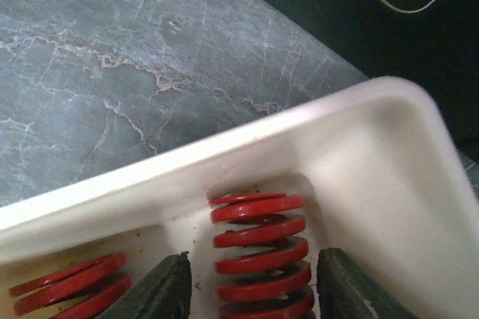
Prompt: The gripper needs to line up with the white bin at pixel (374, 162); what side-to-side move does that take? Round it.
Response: Right: 3 centimetres.

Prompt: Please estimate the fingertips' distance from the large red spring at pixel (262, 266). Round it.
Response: About 1 centimetre.

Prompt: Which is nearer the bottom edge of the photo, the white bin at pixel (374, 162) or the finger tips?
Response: The finger tips are closer to the bottom edge than the white bin at pixel (374, 162).

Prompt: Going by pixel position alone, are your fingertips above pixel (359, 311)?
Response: Yes.

